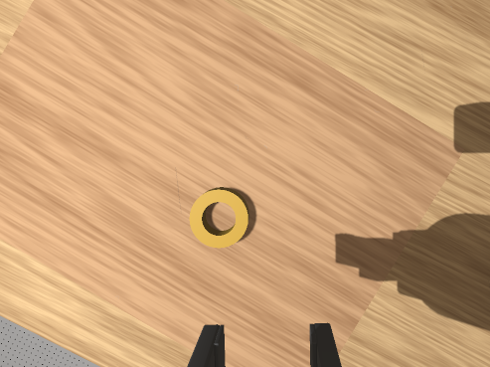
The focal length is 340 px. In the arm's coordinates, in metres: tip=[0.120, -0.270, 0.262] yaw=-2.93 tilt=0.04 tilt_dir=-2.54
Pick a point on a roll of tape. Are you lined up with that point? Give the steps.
Roll of tape: at (210, 232)
Where the gripper would land: (268, 230)
Offset right in the image: about -0.055 m
Offset up in the image: about 0.005 m
Image right, in the arm's axes = (cos(yaw), sin(yaw)) = (cos(-2.93), sin(-2.93)) = (-0.978, -0.210)
Image up, in the arm's axes = (-sin(yaw), cos(yaw)) = (0.210, -0.978)
Move = offset right * image right + offset up * image up = -0.055 * (-0.978, -0.210) + 0.005 * (0.210, -0.978) = (0.055, 0.007) m
Target = tip + move = (0.120, -0.270) + (0.055, 0.007) = (0.175, -0.263) m
Distance to move = sqrt(0.055^2 + 0.007^2) = 0.055 m
Lined up (within 0.02 m)? 0.055 >= 0.02, so no
